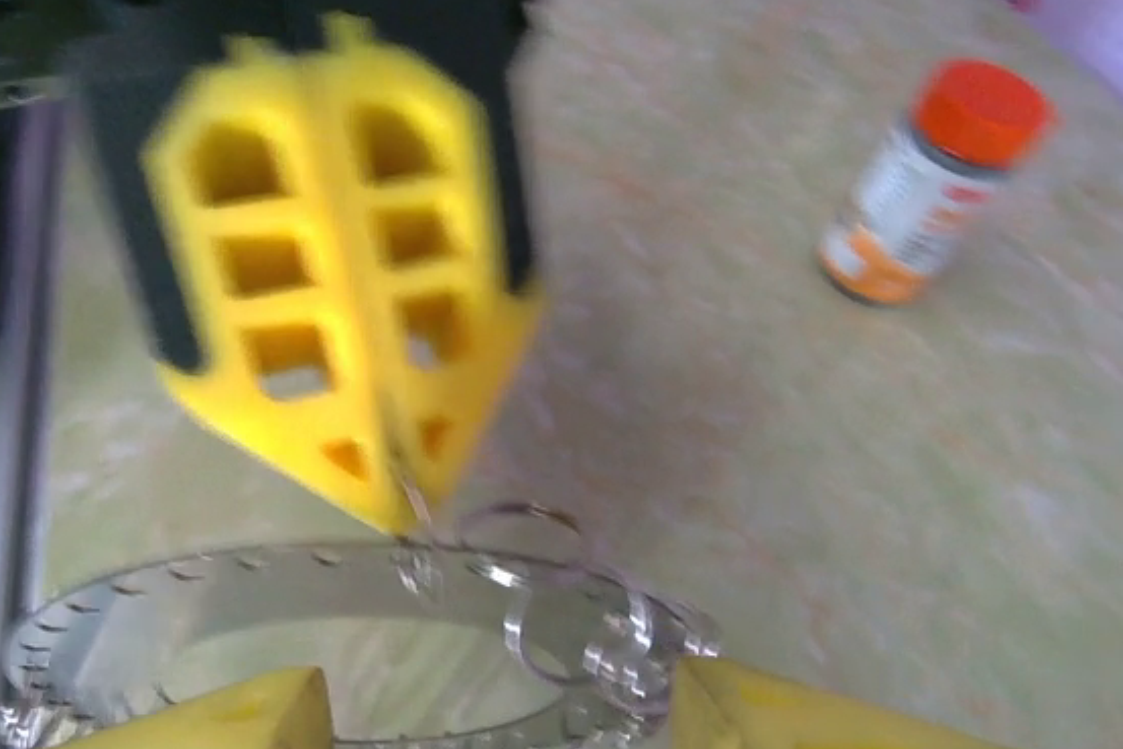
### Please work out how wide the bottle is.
5.0 centimetres

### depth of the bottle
32.0 centimetres

